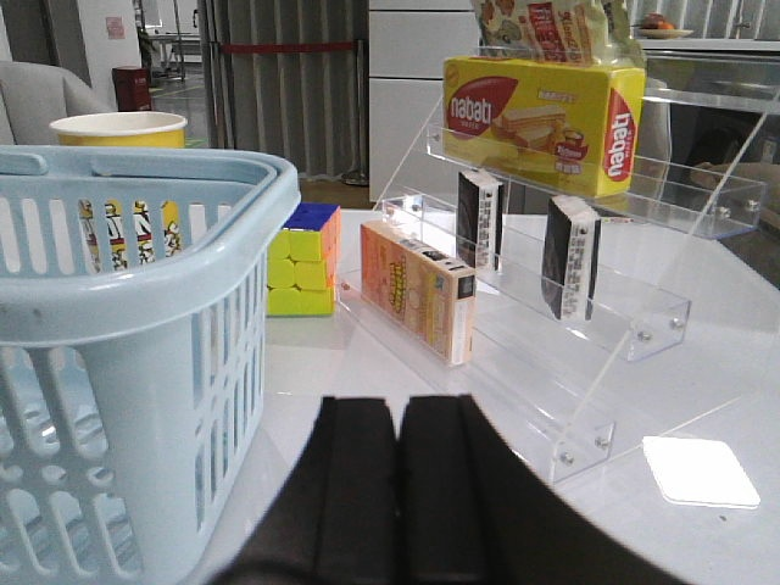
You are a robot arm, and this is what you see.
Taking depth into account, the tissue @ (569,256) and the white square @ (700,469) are 16.1 centimetres apart.
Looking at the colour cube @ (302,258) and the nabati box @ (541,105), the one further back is the colour cube.
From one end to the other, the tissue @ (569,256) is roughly 8.5 centimetres.
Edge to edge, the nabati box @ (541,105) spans 8.9 centimetres.
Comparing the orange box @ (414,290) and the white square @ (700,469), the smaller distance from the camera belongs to the white square.
